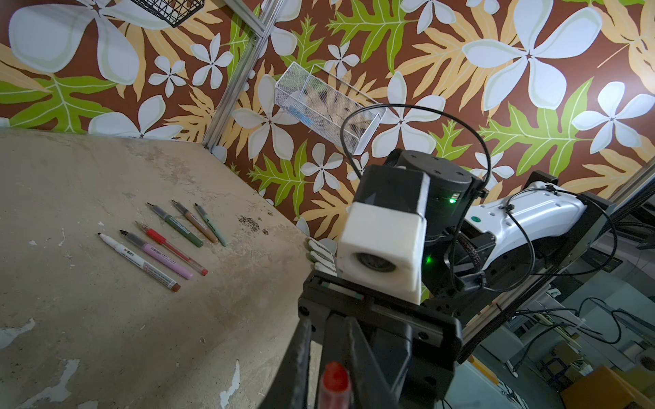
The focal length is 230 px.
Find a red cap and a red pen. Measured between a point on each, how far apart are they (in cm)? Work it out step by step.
Red cap: at (335, 375), depth ≈ 7.2 cm
Red pen: at (153, 235), depth ≈ 36.8 cm
Offset across the image ≈ 28.0 cm
Depth offset = 36.8 − 7.2 = 29.6 cm
Straight-line distance = √(offset across the image² + depth offset²) = √(28.0² + 29.6²) = 40.7 cm
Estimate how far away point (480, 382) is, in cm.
65.0
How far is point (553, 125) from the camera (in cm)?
56.2
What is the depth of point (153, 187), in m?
0.463
